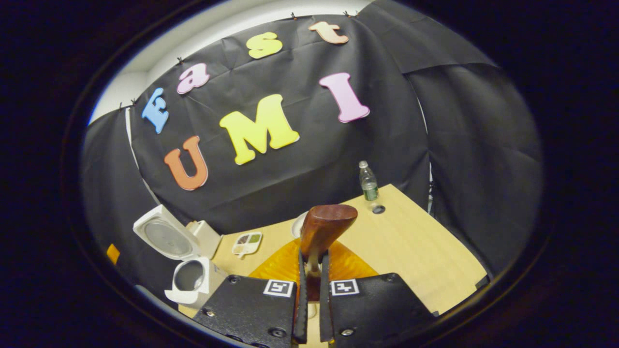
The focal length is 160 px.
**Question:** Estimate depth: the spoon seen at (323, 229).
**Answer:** 0.084 m

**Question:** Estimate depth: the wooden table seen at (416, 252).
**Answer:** 0.319 m

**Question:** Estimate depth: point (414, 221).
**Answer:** 0.429 m

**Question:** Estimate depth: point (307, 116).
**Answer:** 0.701 m

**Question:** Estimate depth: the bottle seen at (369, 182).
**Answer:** 0.536 m

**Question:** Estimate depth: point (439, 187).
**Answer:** 0.749 m

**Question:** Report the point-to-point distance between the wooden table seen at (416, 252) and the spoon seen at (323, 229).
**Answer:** 0.432 m

